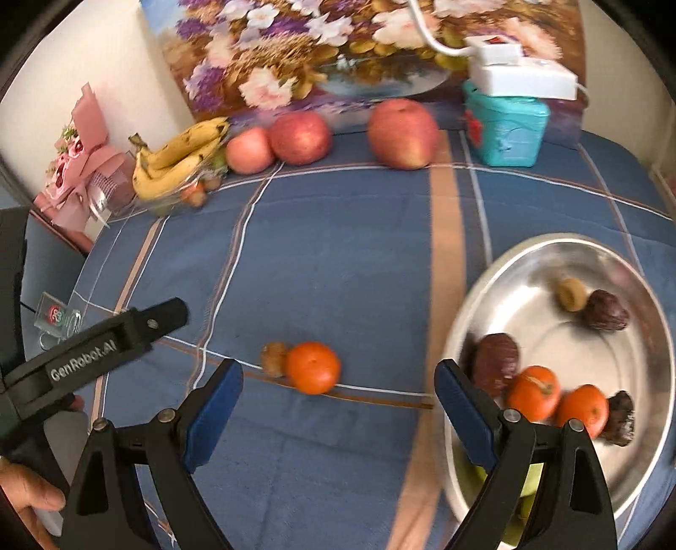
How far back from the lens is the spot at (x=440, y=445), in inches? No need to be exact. 4
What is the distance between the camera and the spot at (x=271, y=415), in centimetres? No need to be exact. 18
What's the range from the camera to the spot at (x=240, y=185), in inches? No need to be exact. 12
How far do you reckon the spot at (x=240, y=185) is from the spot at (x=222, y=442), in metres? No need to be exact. 0.31
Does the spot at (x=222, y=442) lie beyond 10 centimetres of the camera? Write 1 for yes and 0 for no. 1
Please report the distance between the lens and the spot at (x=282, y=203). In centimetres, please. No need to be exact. 27
